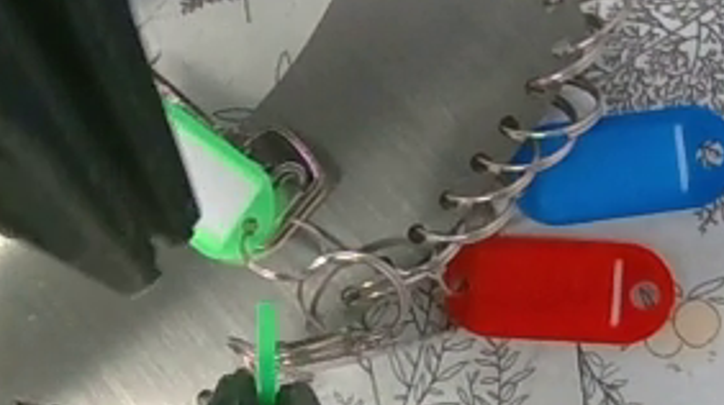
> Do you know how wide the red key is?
0.8 inches
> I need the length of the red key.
1.9 inches
